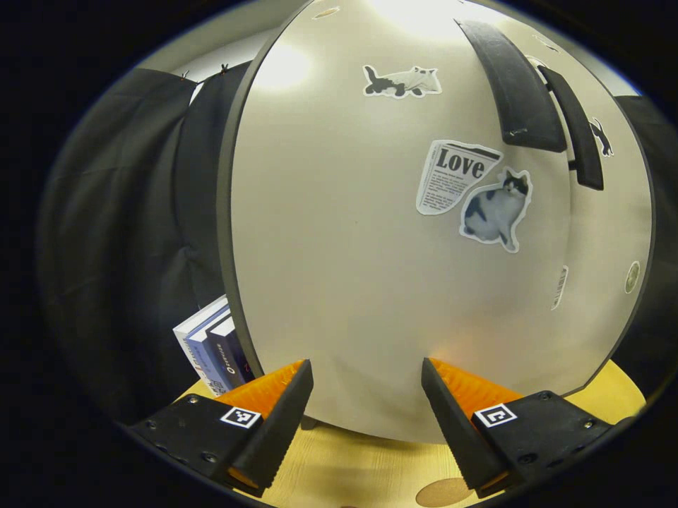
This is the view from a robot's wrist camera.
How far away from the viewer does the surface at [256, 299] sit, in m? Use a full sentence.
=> In this image, the depth of the surface at [256, 299] is roughly 0.186 m.
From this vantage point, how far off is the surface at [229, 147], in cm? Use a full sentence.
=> The surface at [229, 147] appears at a camera distance of 16.1 cm.
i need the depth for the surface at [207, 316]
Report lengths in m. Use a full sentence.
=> The distance from the camera to the surface at [207, 316] is 0.313 m.
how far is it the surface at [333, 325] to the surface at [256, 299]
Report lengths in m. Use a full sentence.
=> Going straight from the surface at [333, 325] to the surface at [256, 299] covers 0.075 m.
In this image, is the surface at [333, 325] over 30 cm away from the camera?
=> No.
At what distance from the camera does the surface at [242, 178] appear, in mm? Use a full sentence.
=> The surface at [242, 178] sits 162 mm from the camera.
